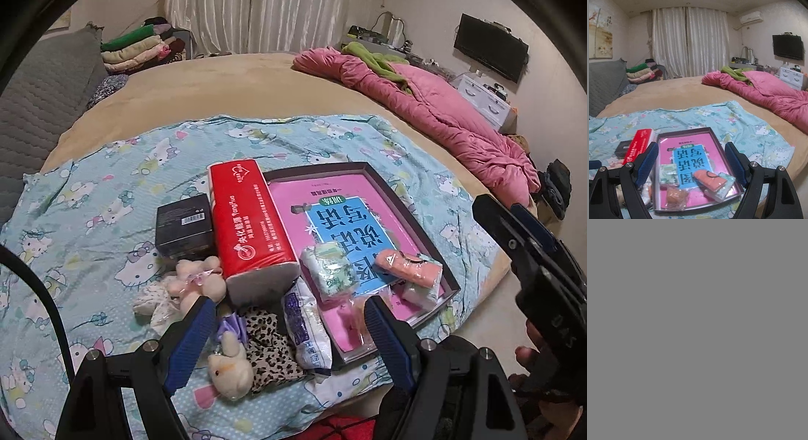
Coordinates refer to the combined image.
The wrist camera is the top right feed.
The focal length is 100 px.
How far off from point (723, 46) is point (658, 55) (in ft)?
6.35

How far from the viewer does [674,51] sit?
2.48 meters

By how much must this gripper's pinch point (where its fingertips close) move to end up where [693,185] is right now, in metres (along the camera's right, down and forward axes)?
(-0.005, 0.166, 0.106)

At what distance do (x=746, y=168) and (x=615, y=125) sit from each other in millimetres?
726

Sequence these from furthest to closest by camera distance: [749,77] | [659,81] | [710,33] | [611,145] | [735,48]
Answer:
1. [735,48]
2. [710,33]
3. [659,81]
4. [749,77]
5. [611,145]

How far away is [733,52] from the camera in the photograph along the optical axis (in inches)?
114.54

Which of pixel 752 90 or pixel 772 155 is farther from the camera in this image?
pixel 752 90

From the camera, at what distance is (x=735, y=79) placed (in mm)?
1015

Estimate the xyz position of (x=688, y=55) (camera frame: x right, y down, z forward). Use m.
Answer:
(-0.266, -1.523, 2.629)

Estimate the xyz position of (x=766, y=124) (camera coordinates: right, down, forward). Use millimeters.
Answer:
(347, 72, 447)

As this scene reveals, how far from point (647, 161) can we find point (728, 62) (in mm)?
3479

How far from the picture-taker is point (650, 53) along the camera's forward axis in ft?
7.58

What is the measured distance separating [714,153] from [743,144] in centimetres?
12.6

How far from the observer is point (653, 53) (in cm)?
228.4

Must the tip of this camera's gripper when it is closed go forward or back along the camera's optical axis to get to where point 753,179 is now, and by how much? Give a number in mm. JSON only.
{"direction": "back", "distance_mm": 72}

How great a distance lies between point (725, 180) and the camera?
0.667ft

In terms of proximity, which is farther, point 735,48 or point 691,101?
point 735,48

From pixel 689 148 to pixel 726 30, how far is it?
3504mm

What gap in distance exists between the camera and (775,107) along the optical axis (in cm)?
55.7

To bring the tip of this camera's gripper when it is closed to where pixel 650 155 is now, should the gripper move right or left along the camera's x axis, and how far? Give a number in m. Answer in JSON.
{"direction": "left", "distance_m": 0.042}

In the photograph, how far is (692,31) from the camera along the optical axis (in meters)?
2.31

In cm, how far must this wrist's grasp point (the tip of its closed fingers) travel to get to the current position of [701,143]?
27.6

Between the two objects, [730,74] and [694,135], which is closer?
[694,135]

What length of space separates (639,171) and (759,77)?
1.16m

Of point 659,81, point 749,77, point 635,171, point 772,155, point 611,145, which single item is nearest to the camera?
point 635,171

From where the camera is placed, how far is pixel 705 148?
365 mm

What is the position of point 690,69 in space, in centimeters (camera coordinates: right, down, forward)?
(-21.4, -114.4, 282.7)
